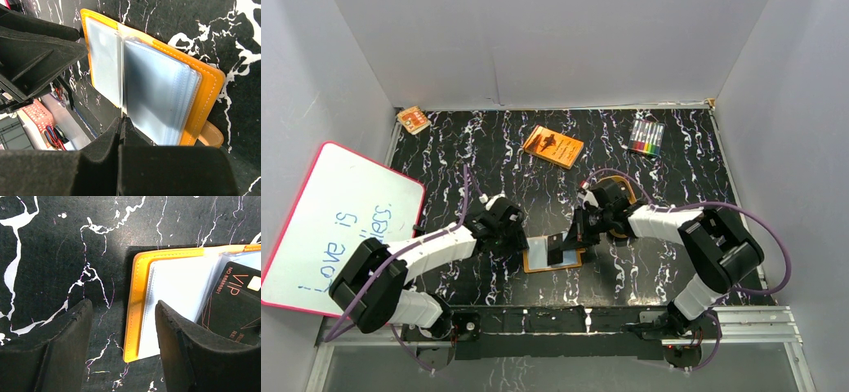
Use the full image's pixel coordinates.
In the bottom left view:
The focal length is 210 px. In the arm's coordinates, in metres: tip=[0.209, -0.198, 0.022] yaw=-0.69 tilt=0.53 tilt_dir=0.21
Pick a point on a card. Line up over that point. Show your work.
Card: at (245, 301)
Where the gripper would land: (118, 297)
Offset right in the image: about 0.096 m
Offset up in the image: about -0.006 m
Image right, in the arm's axes = (cos(yaw), sin(yaw)) = (cos(-0.69), sin(-0.69)) = (0.771, -0.637)
Image up, in the arm's axes = (-sin(yaw), cos(yaw)) = (0.637, 0.771)
Move = offset right * image right + offset up * image up = 0.096 * (0.771, -0.637) + (-0.006) * (0.637, 0.771) = (0.070, -0.066) m
Target = tip + move = (0.209, -0.198) + (0.070, -0.066) = (0.279, -0.264) m
Length of the move = sqrt(0.070^2 + (-0.066)^2) = 0.096 m
Lined up before moving (within 0.02 m)? 0.096 >= 0.02, so no
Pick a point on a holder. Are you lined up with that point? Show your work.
Holder: at (175, 281)
Where the gripper would land: (118, 297)
Offset right in the image: about 0.043 m
Offset up in the image: about 0.009 m
Image right, in the arm's axes = (cos(yaw), sin(yaw)) = (cos(-0.69), sin(-0.69)) = (0.771, -0.637)
Image up, in the arm's axes = (-sin(yaw), cos(yaw)) = (0.637, 0.771)
Move = offset right * image right + offset up * image up = 0.043 * (0.771, -0.637) + 0.009 * (0.637, 0.771) = (0.039, -0.020) m
Target = tip + move = (0.209, -0.198) + (0.039, -0.020) = (0.248, -0.218) m
Length of the move = sqrt(0.039^2 + (-0.020)^2) = 0.044 m
Lined up (within 0.02 m)? 0.044 >= 0.02, so no
